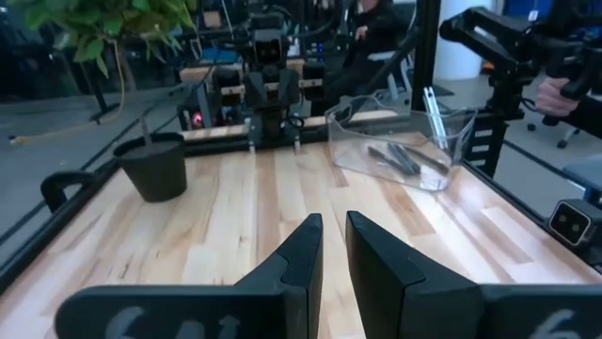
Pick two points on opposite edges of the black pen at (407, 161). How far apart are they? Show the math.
Actual span ≈ 7.2 cm
Endpoints: (389, 143), (418, 172)
Span in pixels = sqrt((418 - 389)^2 + (172 - 143)^2) = 41 px
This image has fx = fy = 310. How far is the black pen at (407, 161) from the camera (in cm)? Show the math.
Distance from the camera = focal length * actual span / span in pixels = 310 * 7.2 / 41 = 54.4 cm
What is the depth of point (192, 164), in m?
0.682
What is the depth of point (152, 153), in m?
0.502
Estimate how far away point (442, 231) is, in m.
0.426
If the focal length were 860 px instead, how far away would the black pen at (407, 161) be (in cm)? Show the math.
Distance from the camera = focal length * actual span / span in pixels = 860 * 7.2 / 41 = 151.0 cm
